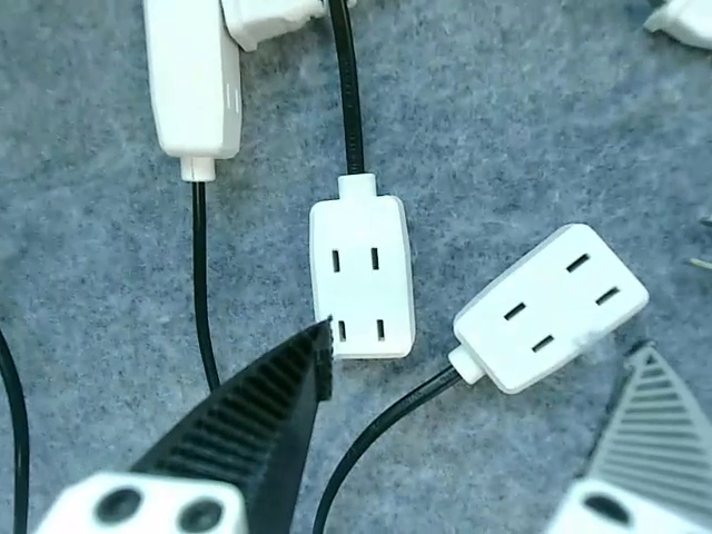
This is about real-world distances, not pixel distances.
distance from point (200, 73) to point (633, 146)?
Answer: 14.2 cm
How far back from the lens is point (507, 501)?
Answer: 17.6 cm
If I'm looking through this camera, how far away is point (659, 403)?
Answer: 9.5 cm
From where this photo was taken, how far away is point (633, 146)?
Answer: 16.5 cm
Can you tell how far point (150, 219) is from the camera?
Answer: 19.5 cm
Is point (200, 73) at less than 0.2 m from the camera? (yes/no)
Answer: yes
